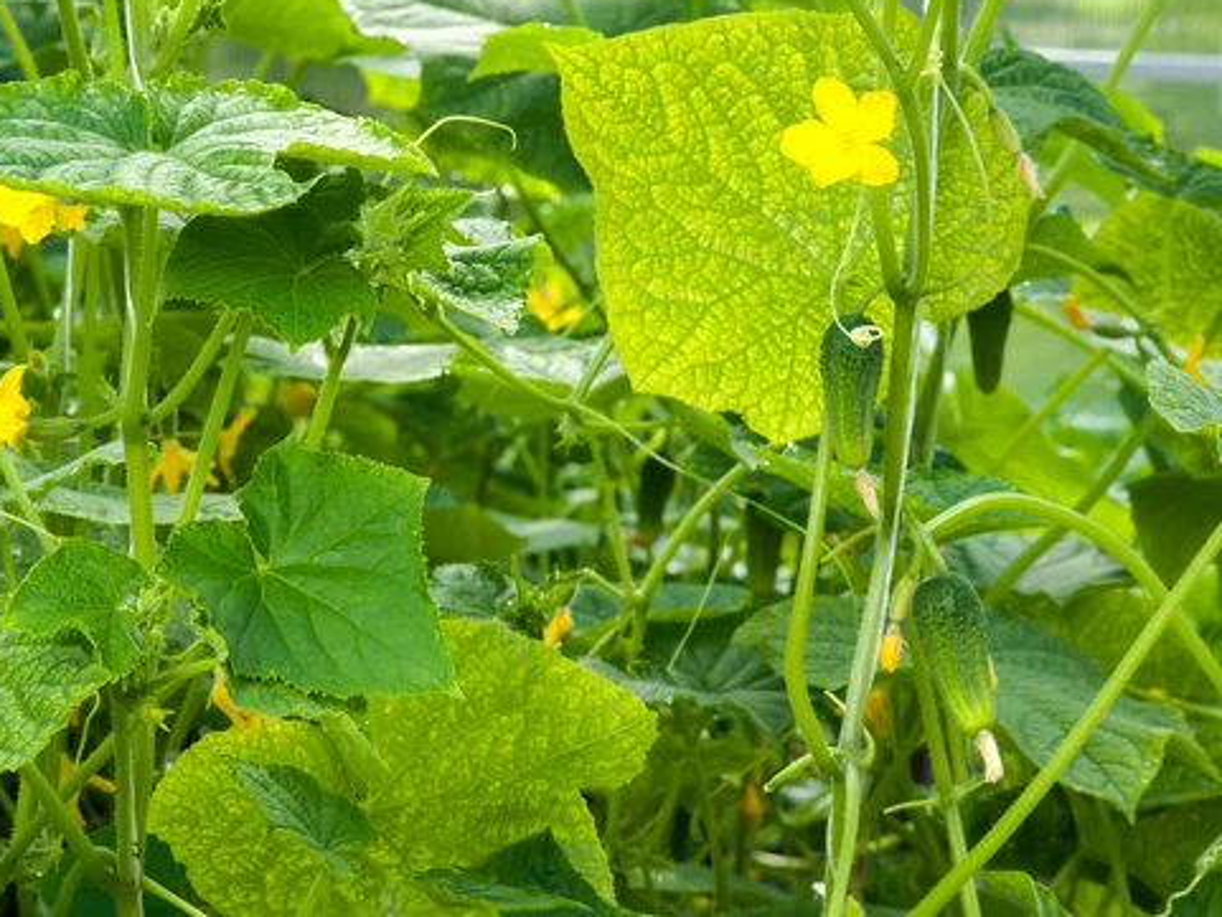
the hanging cucumber @ (959, 659) measured length (centimetres) ... 7.9
the yellow flower @ (847, 135) distance to camera (centimetres) ... 116.8
object width the hanging cucumber @ (959, 659) (centimetres) ... 2.2
the yellow flower @ (847, 135) - width (centimetres) ... 4.2
the hanging cucumber @ (959, 659) z distance from camera (centimetres) ... 114.1
